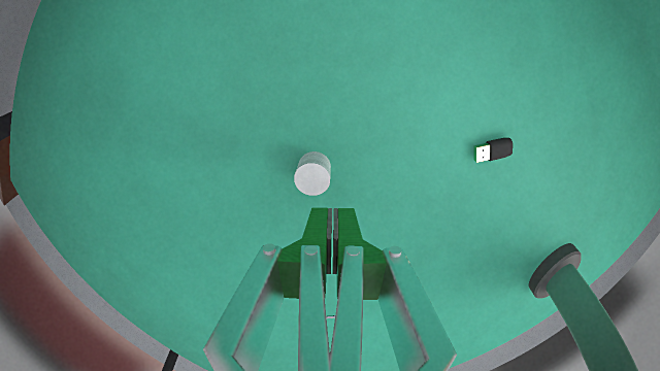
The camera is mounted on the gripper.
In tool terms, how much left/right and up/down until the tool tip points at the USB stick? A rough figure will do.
right by 0.12 m; up by 0.03 m
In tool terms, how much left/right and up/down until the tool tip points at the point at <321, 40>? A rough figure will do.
left by 0.01 m; up by 0.09 m
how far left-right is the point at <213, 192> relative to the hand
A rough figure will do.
left by 0.10 m
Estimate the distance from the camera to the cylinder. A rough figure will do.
0.15 m
